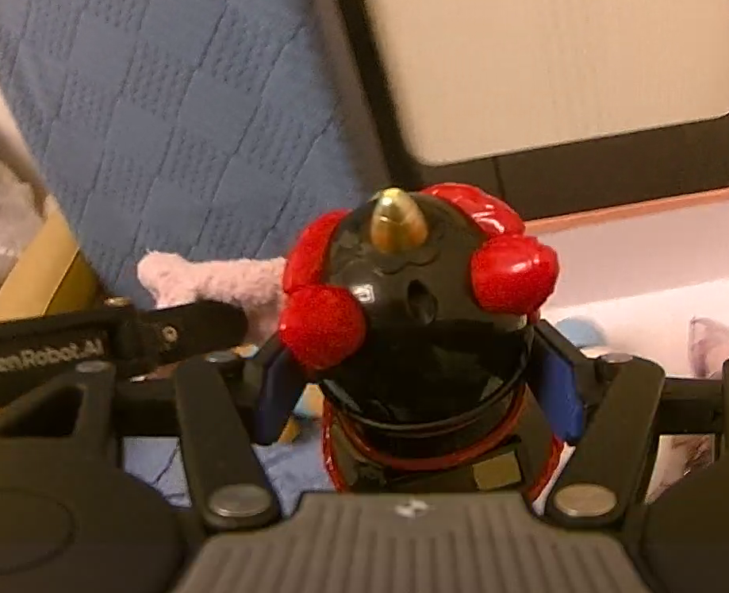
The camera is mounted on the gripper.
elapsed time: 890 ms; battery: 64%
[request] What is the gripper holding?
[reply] a shiny black and red toy
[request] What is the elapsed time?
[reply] The elapsed time is 890 ms.
[request] Please determine how far apart the spot at (x=156, y=224) and the blue quilted cushion at pixel (x=151, y=33) are. I need it in cm. Just the number.
[reply] 20.4
[request] Find the distance between the spot at (x=305, y=38) and the camera. I need it in cm. Just the number.
[reply] 40.9
[request] Quick one: the spot at (x=48, y=578) or the blue quilted cushion at pixel (x=151, y=33), which is farther out from the camera?
[reply] blue quilted cushion at pixel (x=151, y=33)
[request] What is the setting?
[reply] It looks like an indoor spot with blue quilted fabric and several soft toys around.
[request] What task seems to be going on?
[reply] The gripper seems to be picking up or moving a toy.
